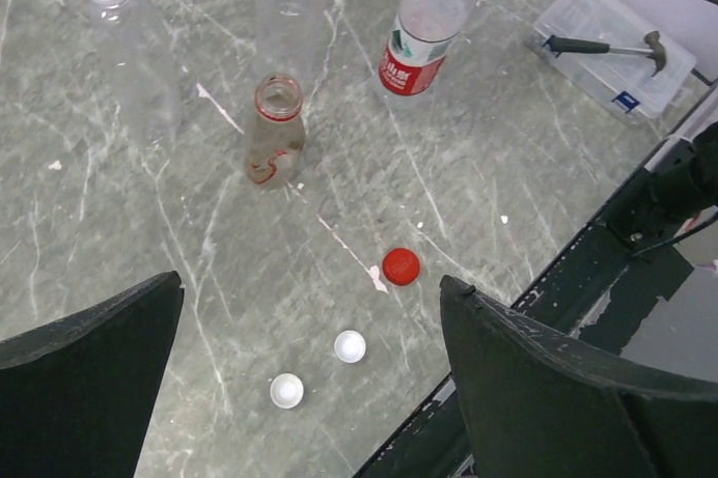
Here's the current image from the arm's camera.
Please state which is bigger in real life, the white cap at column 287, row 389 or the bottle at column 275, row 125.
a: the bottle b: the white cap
a
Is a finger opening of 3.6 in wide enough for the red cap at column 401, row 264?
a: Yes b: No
a
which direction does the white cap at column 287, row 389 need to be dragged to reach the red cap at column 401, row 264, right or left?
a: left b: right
b
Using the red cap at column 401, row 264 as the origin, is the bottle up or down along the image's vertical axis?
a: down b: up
b
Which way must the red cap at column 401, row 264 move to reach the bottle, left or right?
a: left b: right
a
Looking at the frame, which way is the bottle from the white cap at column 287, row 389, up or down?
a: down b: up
b
